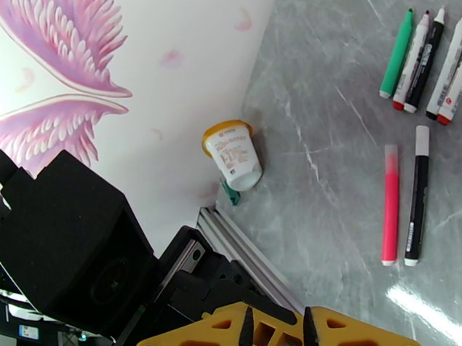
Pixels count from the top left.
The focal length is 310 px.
| required lateral move for the pink-red pen | Right. |
